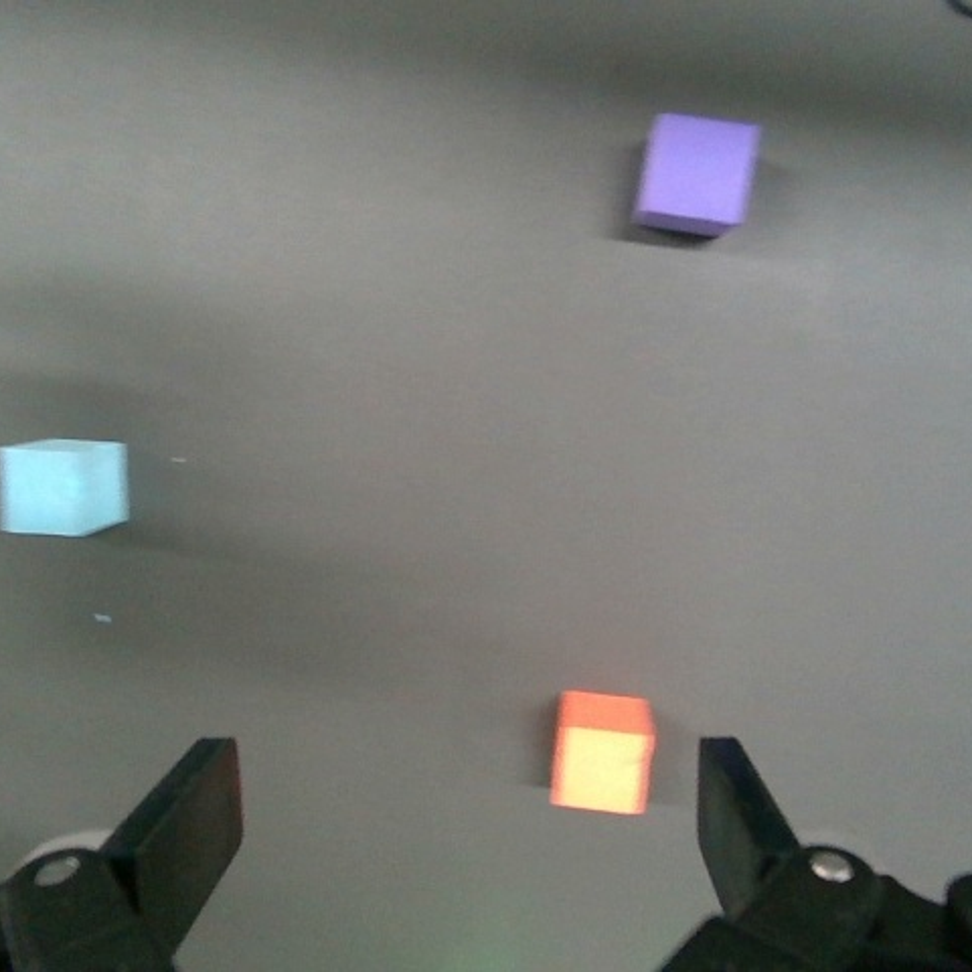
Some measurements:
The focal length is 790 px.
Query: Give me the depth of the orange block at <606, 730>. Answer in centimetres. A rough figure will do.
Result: Approx. 57 centimetres
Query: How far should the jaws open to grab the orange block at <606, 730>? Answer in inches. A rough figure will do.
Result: Approx. 3 inches
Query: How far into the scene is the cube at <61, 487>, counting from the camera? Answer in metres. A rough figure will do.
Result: Approx. 0.56 metres
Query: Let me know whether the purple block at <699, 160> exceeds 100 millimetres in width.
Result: No
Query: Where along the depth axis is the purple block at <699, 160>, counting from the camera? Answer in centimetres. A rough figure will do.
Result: Approx. 49 centimetres
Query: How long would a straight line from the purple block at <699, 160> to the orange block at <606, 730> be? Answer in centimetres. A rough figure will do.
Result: Approx. 39 centimetres
